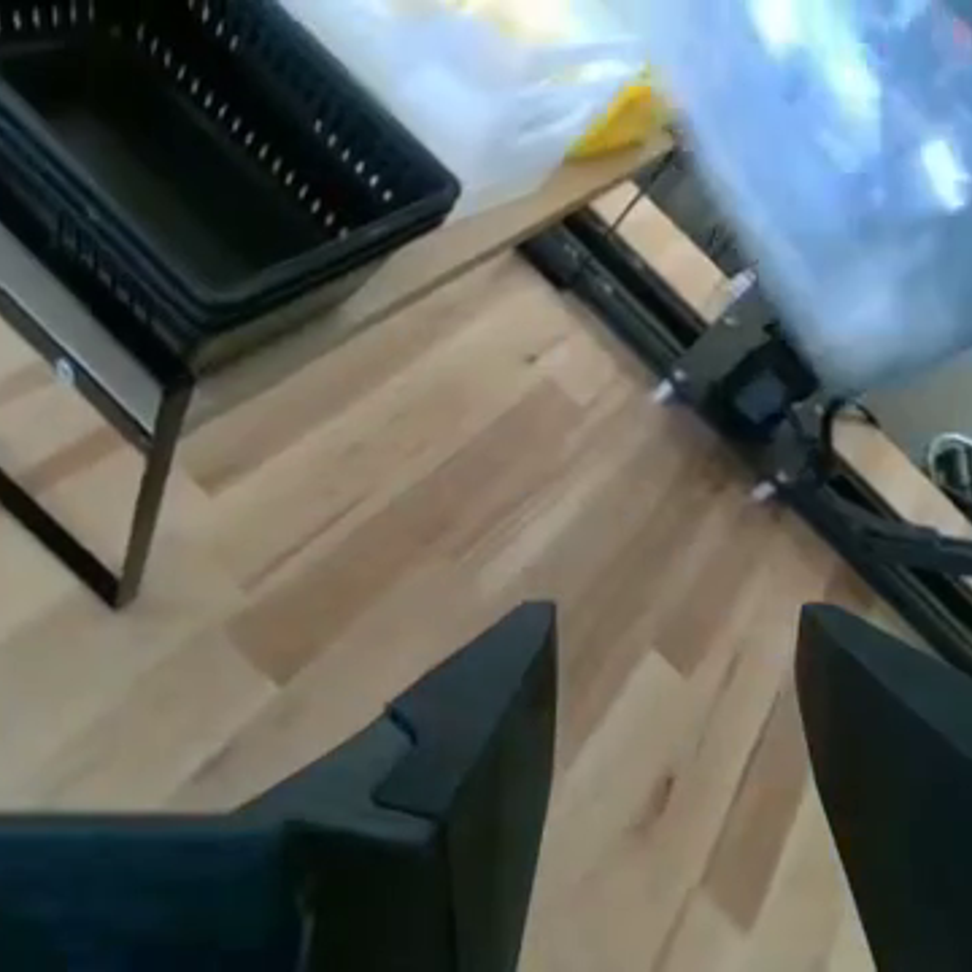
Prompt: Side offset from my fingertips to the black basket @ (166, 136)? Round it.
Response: From here, 17 centimetres left.

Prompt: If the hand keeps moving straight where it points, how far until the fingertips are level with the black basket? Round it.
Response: Close to 24 centimetres.

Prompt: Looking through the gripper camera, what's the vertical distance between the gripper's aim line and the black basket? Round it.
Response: Looks like 7 centimetres up.

